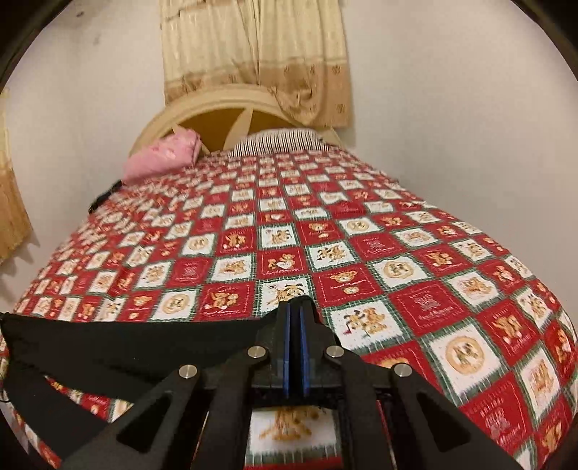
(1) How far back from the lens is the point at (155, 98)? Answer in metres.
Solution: It's roughly 1.263 m from the lens.
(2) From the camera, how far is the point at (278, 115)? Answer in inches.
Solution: Close to 56.9 in.
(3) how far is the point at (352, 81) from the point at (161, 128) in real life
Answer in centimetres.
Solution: Close to 156.2 cm.
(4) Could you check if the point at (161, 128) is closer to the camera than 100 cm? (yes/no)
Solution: No
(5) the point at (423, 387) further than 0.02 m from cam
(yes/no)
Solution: Yes
